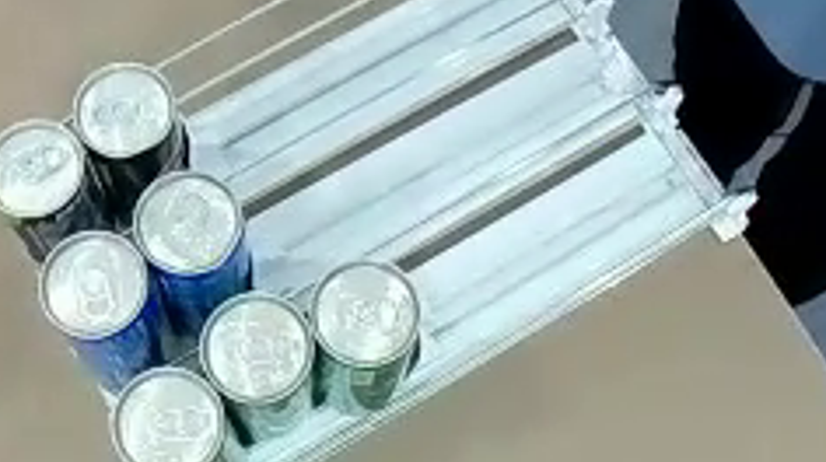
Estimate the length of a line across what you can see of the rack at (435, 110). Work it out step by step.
Real size ≈ 26.0 cm
Edges: (247, 16), (468, 373)
Size in the image = √((468 - 247)² + (373 - 16)²) = 420 px
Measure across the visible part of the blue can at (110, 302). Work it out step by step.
Real size ≈ 4.7 cm
Edges: (69, 334), (150, 273)
Size in the image = √((150 - 69)² + (334 - 273)²) = 101 px
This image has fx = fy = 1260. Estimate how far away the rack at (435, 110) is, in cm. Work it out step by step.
Depth = focal length · real size / size in the image = 1260 · 26.0 / 420 = 78.0 cm
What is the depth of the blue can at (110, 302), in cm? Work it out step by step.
Depth = focal length · real size / size in the image = 1260 · 4.7 / 101 = 58.6 cm
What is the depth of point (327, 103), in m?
0.756
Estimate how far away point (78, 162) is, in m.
0.606
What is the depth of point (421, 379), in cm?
70.5
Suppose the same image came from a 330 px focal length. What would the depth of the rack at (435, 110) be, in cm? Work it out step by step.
Depth = focal length · real size / size in the image = 330 · 26.0 / 420 = 20.4 cm
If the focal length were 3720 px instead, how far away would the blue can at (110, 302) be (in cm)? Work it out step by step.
Depth = focal length · real size / size in the image = 3720 · 4.7 / 101 = 173.1 cm
